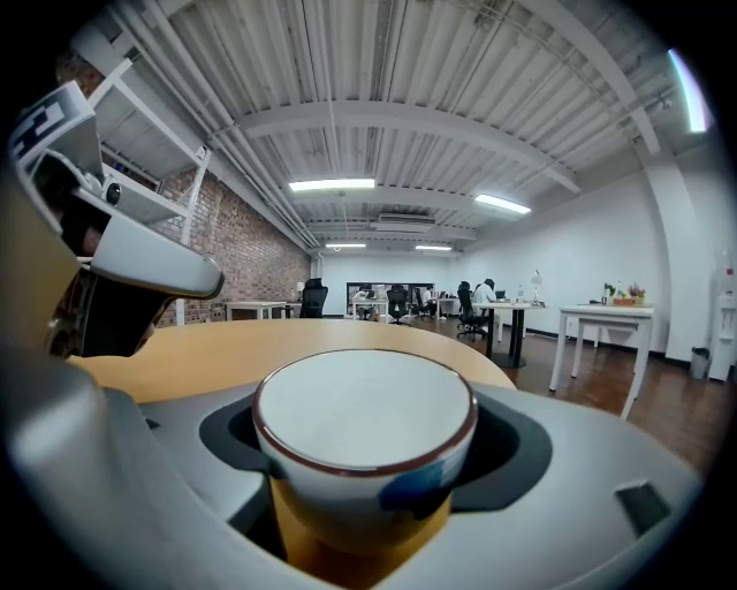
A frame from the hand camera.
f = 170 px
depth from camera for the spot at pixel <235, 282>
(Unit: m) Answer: 2.185m.
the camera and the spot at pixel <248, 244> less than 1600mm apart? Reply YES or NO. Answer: NO.
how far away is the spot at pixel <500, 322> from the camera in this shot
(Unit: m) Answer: 2.605m.
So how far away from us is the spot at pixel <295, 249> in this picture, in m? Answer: 4.565m.
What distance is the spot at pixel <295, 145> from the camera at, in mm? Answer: 1873mm.
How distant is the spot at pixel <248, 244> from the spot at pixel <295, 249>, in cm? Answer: 215.7cm.
